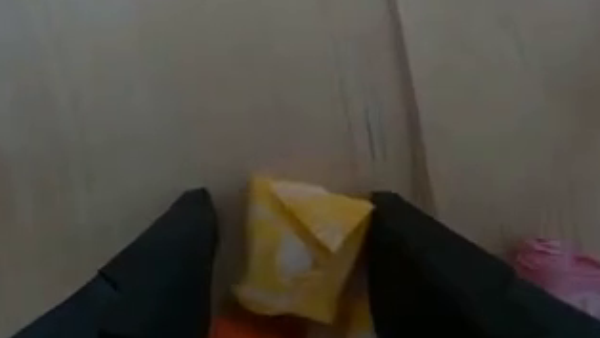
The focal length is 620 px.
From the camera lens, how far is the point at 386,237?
0.092 meters

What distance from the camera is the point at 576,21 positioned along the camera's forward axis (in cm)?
11.3

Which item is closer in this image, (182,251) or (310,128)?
(182,251)

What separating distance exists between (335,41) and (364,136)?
1.7cm

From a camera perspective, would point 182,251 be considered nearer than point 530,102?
Yes

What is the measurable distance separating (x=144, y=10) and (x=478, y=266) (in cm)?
6.3

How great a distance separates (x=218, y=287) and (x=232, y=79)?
0.036 m

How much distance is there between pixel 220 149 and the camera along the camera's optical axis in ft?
0.343

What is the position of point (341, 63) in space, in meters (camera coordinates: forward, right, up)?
(0.106, 0.007, 0.018)

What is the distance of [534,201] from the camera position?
0.116m

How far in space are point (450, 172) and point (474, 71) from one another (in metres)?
0.018

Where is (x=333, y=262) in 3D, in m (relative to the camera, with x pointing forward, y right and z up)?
(0.101, 0.005, -0.015)

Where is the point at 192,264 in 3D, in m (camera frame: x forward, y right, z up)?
(0.084, -0.015, -0.013)

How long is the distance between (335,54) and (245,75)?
0.052 ft

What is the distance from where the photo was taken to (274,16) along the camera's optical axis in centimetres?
10.3

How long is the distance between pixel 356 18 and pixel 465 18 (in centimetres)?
1.9

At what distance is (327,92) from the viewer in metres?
0.107

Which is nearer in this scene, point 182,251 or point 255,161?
point 182,251

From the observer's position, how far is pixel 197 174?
104 mm

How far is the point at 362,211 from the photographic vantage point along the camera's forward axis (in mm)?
101

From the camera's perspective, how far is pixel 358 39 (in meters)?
0.106
